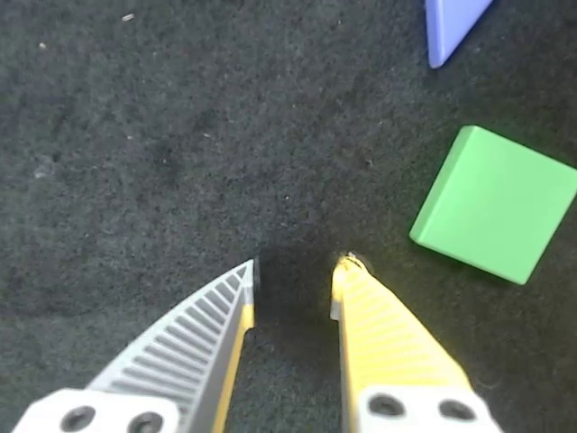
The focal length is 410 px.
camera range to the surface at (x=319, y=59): 12.7 cm.
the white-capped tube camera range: White-capped tube not visible.
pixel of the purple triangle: (x=453, y=24)
